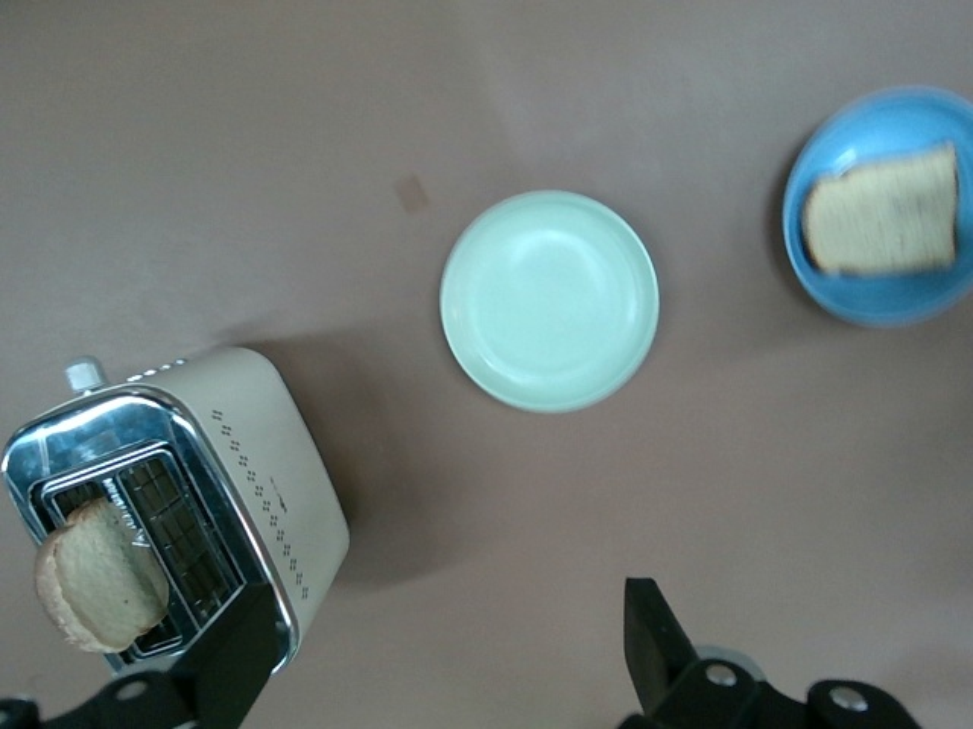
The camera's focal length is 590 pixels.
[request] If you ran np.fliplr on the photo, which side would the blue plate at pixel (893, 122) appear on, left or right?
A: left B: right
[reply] A
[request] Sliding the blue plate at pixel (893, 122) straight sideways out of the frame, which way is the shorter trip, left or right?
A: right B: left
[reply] A
